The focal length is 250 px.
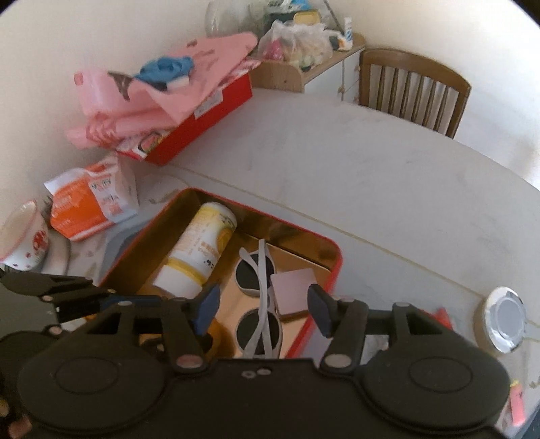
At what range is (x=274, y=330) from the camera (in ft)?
0.68

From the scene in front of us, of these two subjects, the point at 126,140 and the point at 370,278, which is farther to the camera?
the point at 126,140

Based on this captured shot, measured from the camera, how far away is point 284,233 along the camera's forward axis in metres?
0.24

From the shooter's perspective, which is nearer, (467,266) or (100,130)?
(467,266)

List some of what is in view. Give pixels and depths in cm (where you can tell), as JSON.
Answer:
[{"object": "wooden chair", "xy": [420, 63], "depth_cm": 65.1}, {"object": "cup", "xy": [23, 236]}, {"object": "orange-and-white packet", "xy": [90, 206], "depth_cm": 29.2}, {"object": "small pink card", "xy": [294, 290], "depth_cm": 22.4}, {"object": "round silver lid", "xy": [506, 314]}, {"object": "yellow-and-white bottle", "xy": [198, 250], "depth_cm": 23.2}]

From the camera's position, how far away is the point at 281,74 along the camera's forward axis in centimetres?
50.2

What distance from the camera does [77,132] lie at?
30.4 cm

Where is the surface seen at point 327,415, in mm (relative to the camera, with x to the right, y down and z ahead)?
(13, 37, 39)

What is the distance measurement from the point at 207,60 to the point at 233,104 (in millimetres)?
122

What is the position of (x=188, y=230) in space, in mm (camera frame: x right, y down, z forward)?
(-78, 0, 245)

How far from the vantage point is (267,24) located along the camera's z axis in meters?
0.59

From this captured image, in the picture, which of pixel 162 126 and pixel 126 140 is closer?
pixel 162 126

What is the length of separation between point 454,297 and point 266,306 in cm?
20.7

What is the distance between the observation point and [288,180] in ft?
1.12

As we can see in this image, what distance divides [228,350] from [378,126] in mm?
429

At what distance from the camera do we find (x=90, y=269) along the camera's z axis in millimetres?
296

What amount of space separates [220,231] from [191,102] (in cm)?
17.4

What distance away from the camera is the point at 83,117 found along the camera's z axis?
39.8cm
